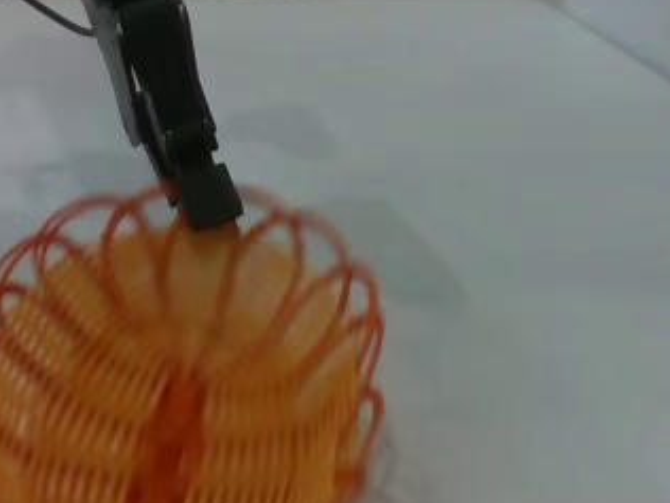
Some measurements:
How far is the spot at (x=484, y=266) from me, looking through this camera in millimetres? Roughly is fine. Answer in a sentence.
Measured from the camera, the spot at (x=484, y=266) is 535 mm away.
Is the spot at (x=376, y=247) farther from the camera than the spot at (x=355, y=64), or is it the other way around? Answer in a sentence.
Of the spot at (x=376, y=247) and the spot at (x=355, y=64), the camera is farther from the spot at (x=355, y=64).
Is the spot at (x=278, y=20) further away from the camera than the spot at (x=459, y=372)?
Yes.
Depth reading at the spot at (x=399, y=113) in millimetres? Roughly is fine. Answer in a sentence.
The spot at (x=399, y=113) has a depth from the camera of 691 mm.
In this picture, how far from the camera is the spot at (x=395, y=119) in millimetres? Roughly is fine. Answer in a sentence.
Measured from the camera, the spot at (x=395, y=119) is 681 mm away.
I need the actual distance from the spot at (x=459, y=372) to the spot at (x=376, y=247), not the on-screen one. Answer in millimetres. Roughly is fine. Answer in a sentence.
A string stretched from the spot at (x=459, y=372) to the spot at (x=376, y=247) would measure 100 mm.
